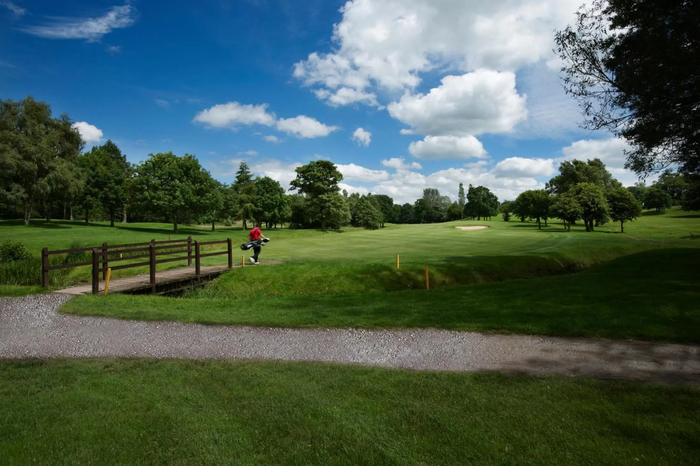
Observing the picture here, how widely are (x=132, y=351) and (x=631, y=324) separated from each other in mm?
10340

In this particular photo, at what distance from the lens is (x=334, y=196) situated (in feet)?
212

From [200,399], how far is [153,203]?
50149mm

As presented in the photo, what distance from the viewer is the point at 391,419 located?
4215 mm

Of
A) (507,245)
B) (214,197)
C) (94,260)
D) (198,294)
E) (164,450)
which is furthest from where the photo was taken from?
(214,197)

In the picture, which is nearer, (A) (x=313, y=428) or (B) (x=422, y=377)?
(A) (x=313, y=428)

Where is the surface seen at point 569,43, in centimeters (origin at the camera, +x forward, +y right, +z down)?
(1233, 733, -635)

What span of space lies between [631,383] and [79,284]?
54.9ft

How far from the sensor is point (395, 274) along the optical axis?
1855cm

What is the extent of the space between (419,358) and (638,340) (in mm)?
4517

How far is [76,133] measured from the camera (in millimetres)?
59438

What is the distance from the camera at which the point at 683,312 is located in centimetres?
878

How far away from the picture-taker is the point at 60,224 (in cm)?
5069

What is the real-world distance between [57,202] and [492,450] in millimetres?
77233

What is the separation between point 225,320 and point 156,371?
3188 mm

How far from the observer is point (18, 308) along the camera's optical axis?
980 centimetres

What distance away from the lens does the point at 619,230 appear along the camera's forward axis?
61156mm

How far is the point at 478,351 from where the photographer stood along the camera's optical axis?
695 centimetres

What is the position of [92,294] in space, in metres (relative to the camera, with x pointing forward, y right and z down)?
(11.57, -8.09, 1.94)

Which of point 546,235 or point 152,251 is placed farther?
point 546,235

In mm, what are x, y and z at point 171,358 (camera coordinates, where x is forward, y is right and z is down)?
(6664, -3222, 2278)

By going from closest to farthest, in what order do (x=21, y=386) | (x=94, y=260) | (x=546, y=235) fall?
(x=21, y=386) < (x=94, y=260) < (x=546, y=235)

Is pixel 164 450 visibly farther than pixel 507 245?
No
